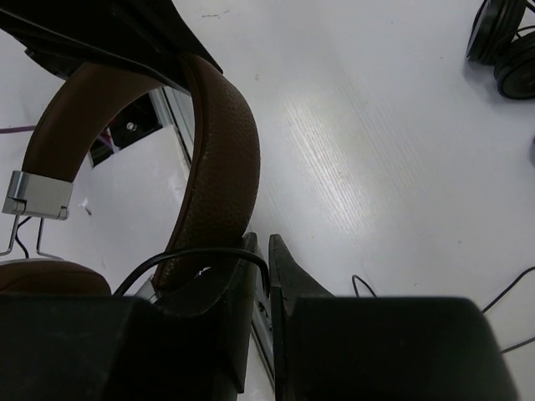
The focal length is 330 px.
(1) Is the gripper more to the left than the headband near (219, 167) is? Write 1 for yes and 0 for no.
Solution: 0
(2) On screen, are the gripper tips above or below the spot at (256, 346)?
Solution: above
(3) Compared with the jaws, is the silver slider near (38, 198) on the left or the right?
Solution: left
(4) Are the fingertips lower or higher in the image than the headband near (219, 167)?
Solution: lower
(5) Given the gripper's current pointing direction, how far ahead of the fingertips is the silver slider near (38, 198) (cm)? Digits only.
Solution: 4.1
